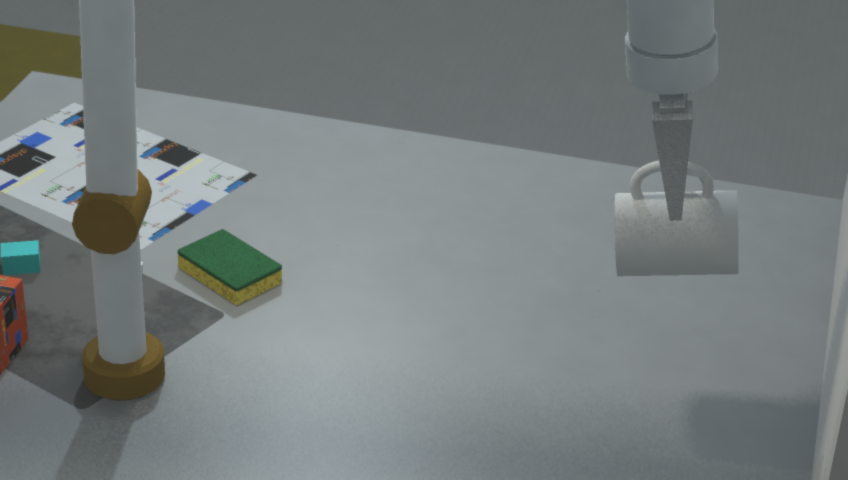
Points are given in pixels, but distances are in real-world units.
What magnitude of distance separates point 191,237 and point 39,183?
0.714 feet

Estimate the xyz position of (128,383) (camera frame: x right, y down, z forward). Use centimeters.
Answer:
(-28.6, 13.9, 167.5)

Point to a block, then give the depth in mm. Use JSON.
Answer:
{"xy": [20, 257], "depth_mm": 1857}

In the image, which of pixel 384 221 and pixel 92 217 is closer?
pixel 92 217

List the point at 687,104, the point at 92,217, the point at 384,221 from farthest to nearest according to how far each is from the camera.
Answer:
the point at 384,221, the point at 92,217, the point at 687,104

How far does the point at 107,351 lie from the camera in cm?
167.8

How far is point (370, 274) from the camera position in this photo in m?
1.892

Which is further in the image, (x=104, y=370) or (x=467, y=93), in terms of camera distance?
(x=467, y=93)

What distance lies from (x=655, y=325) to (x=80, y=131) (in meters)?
0.768

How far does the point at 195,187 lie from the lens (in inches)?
80.04

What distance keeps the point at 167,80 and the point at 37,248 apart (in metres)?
2.452

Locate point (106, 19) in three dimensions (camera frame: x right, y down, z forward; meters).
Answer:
(-0.272, -0.189, 1.484)

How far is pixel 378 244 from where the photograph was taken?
6.376ft

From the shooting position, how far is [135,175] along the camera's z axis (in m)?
1.587

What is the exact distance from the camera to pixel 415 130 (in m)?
4.107

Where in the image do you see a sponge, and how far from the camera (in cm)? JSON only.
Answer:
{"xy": [229, 266], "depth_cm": 185.2}

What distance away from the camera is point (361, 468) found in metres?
1.617

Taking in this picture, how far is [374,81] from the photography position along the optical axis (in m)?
4.311

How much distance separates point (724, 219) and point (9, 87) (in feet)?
7.835
